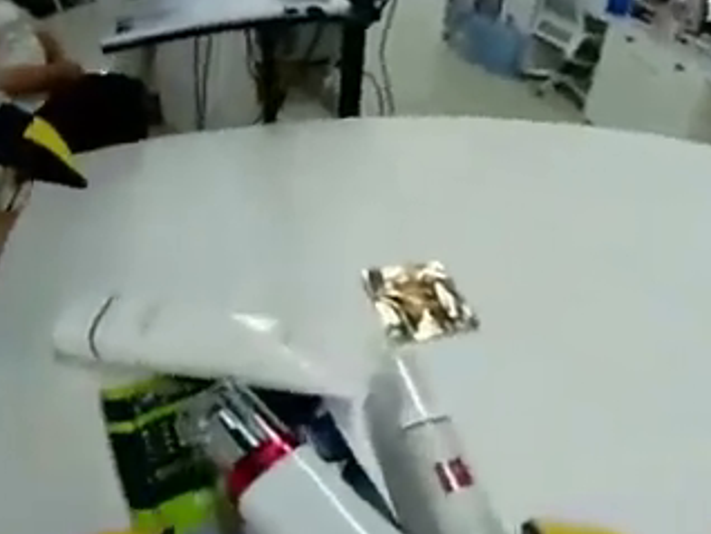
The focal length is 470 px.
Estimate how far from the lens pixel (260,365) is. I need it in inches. Relative to the camera, pixel (260,365) sits at a depth of 9.1in.
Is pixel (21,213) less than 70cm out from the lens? yep
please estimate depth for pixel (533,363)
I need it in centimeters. The estimated depth of pixel (533,363) from the camera is 27.7cm.
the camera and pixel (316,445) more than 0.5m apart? nope
